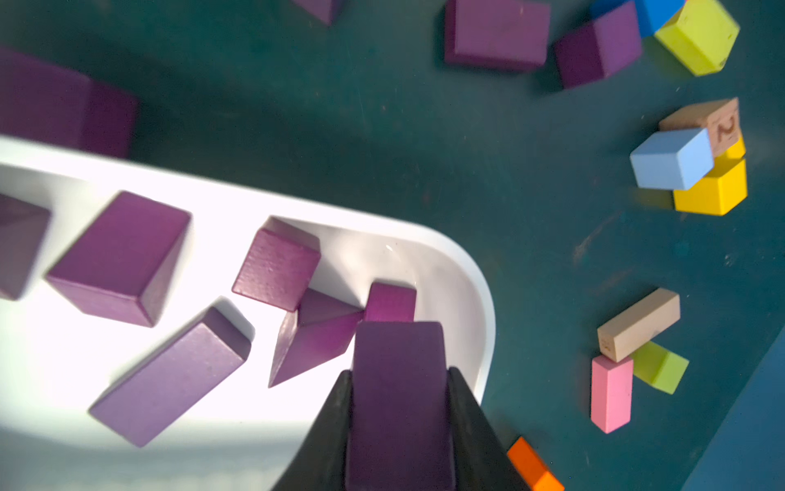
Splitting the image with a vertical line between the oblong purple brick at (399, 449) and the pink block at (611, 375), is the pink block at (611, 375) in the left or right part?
right
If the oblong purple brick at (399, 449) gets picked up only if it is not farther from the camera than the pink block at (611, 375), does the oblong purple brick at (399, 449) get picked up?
yes
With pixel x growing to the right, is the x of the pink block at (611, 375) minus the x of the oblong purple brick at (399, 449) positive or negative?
positive
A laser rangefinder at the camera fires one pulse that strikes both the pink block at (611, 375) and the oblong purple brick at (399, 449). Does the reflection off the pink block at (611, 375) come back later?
yes
